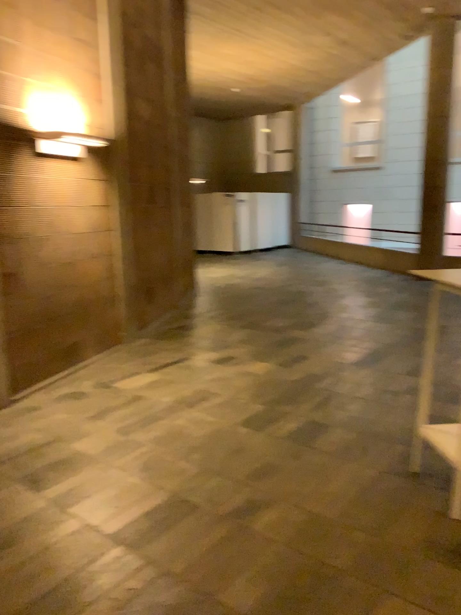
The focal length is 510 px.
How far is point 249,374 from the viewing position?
4.68 meters

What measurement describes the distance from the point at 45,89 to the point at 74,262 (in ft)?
4.86

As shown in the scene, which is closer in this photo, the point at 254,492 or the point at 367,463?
the point at 254,492

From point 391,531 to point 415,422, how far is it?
1.06 metres

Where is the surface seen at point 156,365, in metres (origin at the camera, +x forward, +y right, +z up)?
(4.96, -0.73, -0.58)

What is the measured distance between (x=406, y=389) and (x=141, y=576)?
283 centimetres

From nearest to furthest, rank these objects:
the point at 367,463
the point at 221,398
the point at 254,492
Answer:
1. the point at 254,492
2. the point at 367,463
3. the point at 221,398

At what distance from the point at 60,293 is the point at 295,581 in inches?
130

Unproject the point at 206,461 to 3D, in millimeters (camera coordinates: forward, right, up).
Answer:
(3137, -153, -951)

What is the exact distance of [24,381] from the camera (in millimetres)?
4285

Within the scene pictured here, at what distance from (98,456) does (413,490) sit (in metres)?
1.88

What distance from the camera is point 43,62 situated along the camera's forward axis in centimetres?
423

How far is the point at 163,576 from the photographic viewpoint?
2180 millimetres

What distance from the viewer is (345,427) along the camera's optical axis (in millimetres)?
3574

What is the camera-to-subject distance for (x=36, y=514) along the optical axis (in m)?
2.65

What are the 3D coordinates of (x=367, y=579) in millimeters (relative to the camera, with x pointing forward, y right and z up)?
(2150, 570, -1145)

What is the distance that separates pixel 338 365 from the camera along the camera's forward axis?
488cm

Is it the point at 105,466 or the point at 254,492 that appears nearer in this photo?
the point at 254,492

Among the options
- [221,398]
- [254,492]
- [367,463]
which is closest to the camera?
[254,492]

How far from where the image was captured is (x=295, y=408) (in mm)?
3920

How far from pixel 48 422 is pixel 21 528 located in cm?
128

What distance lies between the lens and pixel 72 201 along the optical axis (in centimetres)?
468
